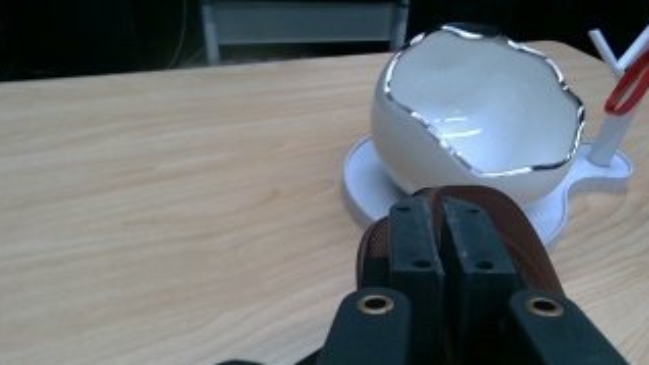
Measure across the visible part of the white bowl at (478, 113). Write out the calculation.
Actual span ≈ 13.0 cm
Edge pixels: (374, 103), (581, 125)
Span in the image = √((581 − 374)² + (125 − 103)²) = 208 px
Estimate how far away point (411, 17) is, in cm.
195.0
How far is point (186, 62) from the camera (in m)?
1.821
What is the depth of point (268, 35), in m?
1.684
